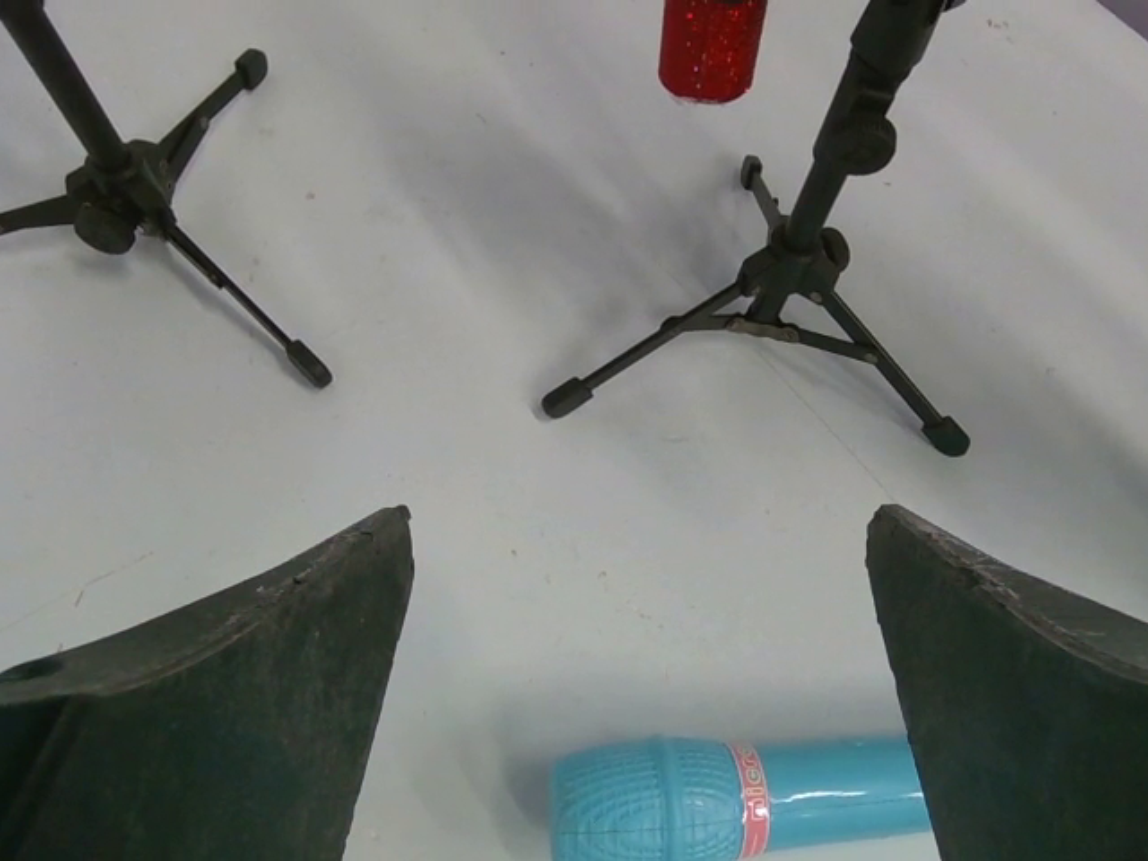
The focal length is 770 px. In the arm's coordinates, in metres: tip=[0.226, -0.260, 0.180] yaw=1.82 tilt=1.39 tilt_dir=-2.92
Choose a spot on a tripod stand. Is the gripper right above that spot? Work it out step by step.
Tripod stand: at (117, 201)
Where the gripper would land: (582, 698)
Gap right in the picture ≈ -0.212 m
Gap up in the picture ≈ 0.194 m
Picture right, in the arm's axes = (cos(yaw), sin(yaw)) = (cos(1.82), sin(1.82)) = (-0.247, 0.969)
Picture up, in the arm's axes = (-sin(yaw), cos(yaw)) = (-0.969, -0.247)
Move = gap right · picture right + gap up · picture up = -0.212 · (-0.247, 0.969) + 0.194 · (-0.969, -0.247) = (-0.136, -0.253) m
Target = tip + move = (0.226, -0.260) + (-0.136, -0.253) = (0.090, -0.513) m
Distance to move = √((-0.136)² + (-0.253)²) = 0.287 m
Lined up (within 0.02 m)? 0.287 ≥ 0.02, so no
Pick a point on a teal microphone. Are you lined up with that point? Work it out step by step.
Teal microphone: at (660, 799)
Where the gripper would land: (582, 698)
Gap right in the picture ≈ 0.024 m
Gap up in the picture ≈ -0.038 m
Picture right, in the arm's axes = (cos(yaw), sin(yaw)) = (cos(1.82), sin(1.82)) = (-0.247, 0.969)
Picture up, in the arm's axes = (-sin(yaw), cos(yaw)) = (-0.969, -0.247)
Move = gap right · picture right + gap up · picture up = 0.024 · (-0.247, 0.969) + (-0.038) · (-0.969, -0.247) = (0.031, 0.033) m
Target = tip + move = (0.226, -0.260) + (0.031, 0.033) = (0.257, -0.227) m
Distance to move = √(0.031² + 0.033²) = 0.045 m
Lined up (within 0.02 m)? 0.045 ≥ 0.02, so no
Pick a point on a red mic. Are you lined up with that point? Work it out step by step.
Red mic: at (718, 61)
Where the gripper would land: (582, 698)
Gap right in the picture ≈ 0.036 m
Gap up in the picture ≈ 0.209 m
Picture right, in the arm's axes = (cos(yaw), sin(yaw)) = (cos(1.82), sin(1.82)) = (-0.247, 0.969)
Picture up, in the arm's axes = (-sin(yaw), cos(yaw)) = (-0.969, -0.247)
Move = gap right · picture right + gap up · picture up = 0.036 · (-0.247, 0.969) + 0.209 · (-0.969, -0.247) = (-0.211, -0.017) m
Target = tip + move = (0.226, -0.260) + (-0.211, -0.017) = (0.015, -0.277) m
Distance to move = √((-0.211)² + (-0.017)²) = 0.212 m
Lined up (within 0.02 m)? 0.212 ≥ 0.02, so no
